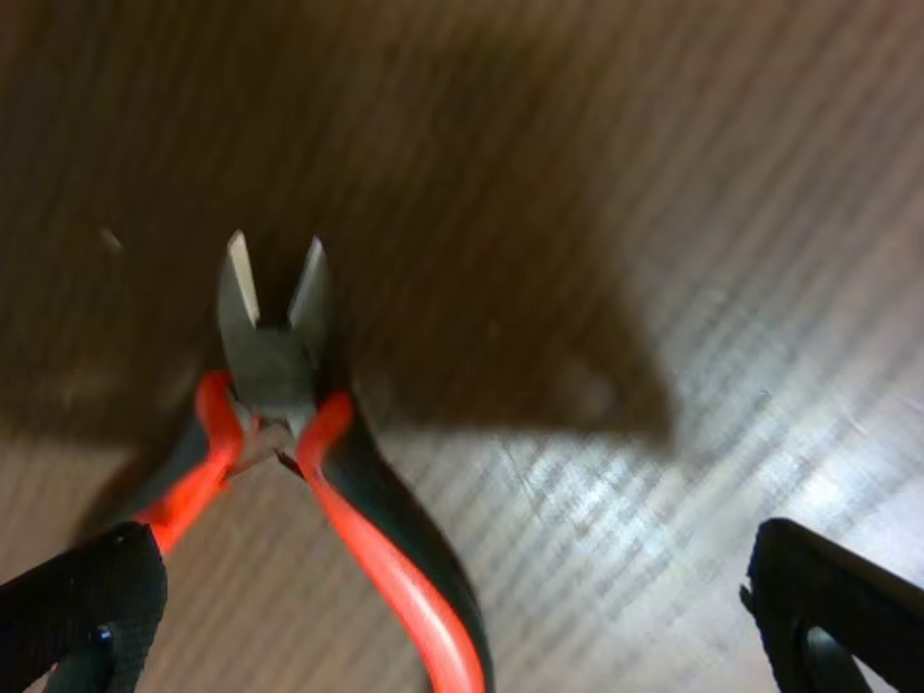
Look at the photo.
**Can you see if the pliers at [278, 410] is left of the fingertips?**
Yes.

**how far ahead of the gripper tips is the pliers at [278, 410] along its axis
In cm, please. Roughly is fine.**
2

